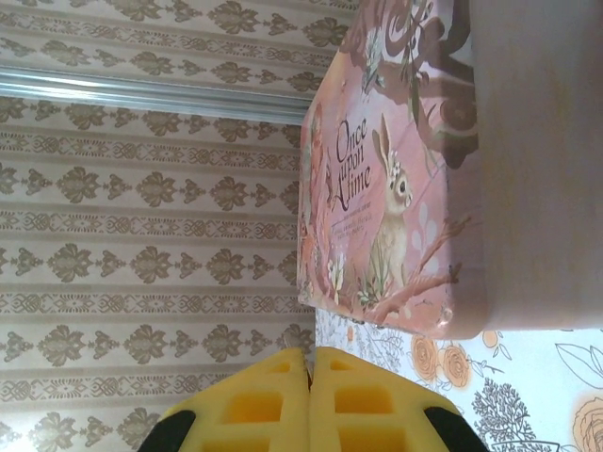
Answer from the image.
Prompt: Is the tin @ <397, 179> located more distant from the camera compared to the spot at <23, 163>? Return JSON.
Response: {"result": false}

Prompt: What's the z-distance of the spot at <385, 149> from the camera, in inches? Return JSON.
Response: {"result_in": 6.6}

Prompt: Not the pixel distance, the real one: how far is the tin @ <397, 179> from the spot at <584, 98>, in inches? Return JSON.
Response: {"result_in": 3.1}

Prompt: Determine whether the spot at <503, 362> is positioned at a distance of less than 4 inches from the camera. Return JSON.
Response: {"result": false}

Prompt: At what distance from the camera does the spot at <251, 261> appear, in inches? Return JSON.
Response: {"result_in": 28.0}

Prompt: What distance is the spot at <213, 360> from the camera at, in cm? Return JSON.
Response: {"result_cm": 67.2}

